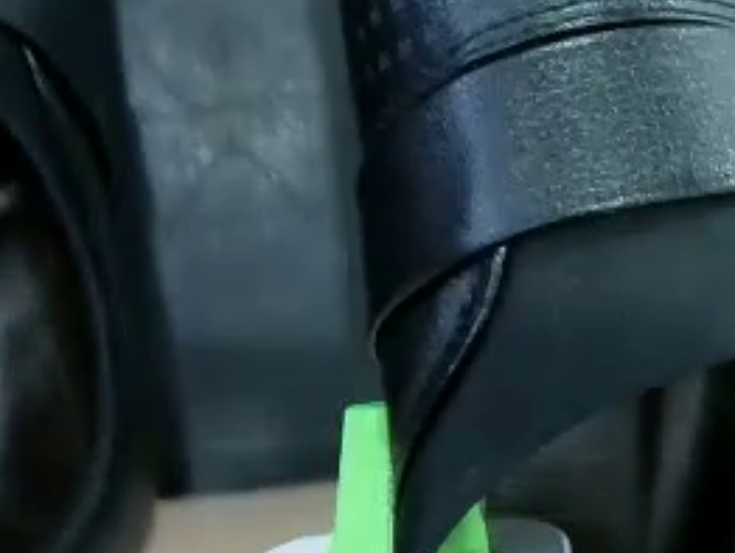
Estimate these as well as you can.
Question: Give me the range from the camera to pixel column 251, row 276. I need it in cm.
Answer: The depth is 28.1 centimetres.

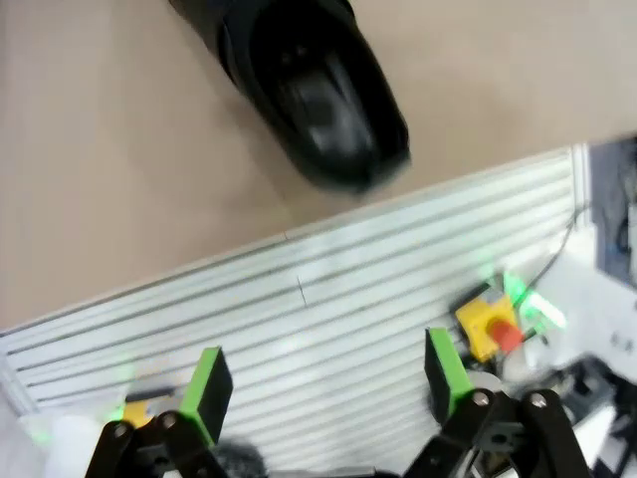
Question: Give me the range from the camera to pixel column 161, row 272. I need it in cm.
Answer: The depth is 26.5 centimetres.

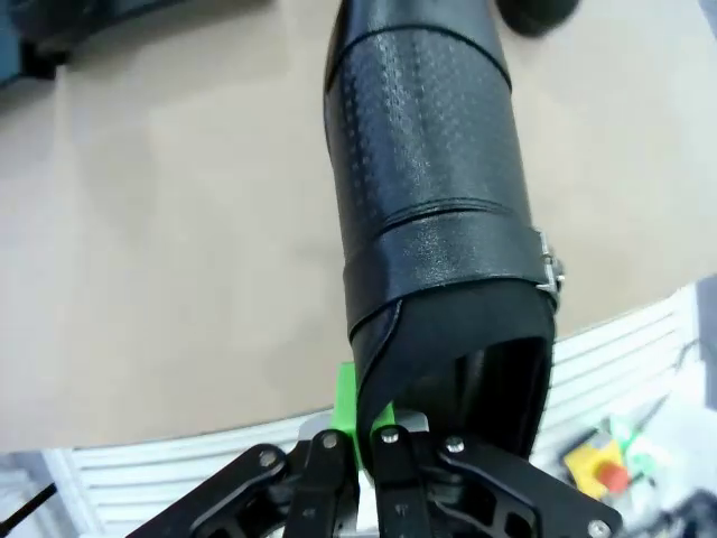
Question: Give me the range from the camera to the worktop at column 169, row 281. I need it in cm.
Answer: The depth is 30.9 centimetres.

